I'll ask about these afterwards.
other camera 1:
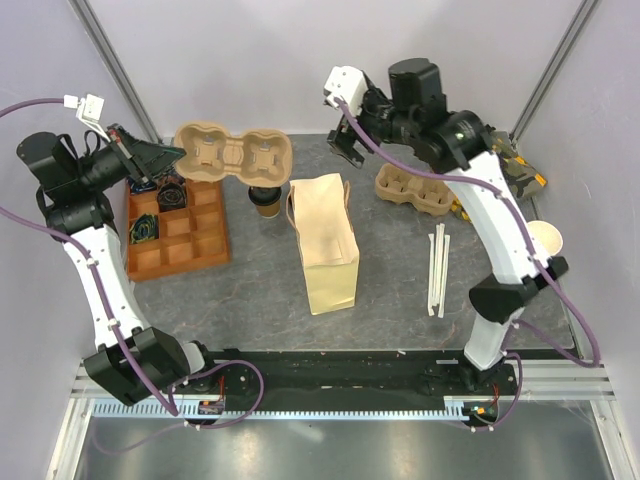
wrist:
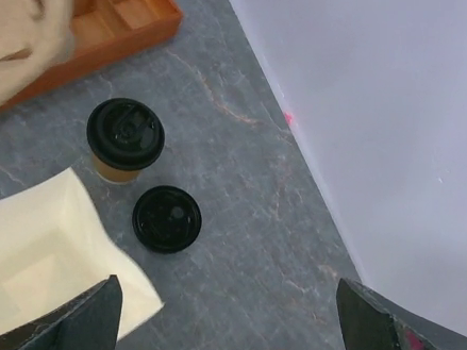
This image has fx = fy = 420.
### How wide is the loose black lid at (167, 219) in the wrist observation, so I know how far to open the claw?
9.1 cm

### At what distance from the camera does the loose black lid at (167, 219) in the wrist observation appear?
56.0 cm

